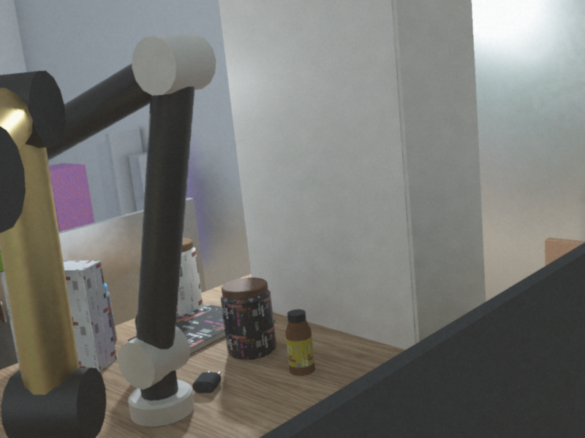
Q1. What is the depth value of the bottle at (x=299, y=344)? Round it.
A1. Approx. 118 cm

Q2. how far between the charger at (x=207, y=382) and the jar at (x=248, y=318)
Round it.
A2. Approx. 14 cm

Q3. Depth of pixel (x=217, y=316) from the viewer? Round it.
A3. Approx. 148 cm

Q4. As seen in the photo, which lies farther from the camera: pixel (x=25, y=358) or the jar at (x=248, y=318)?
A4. The jar at (x=248, y=318)

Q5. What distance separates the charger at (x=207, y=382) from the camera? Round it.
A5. Approx. 116 cm

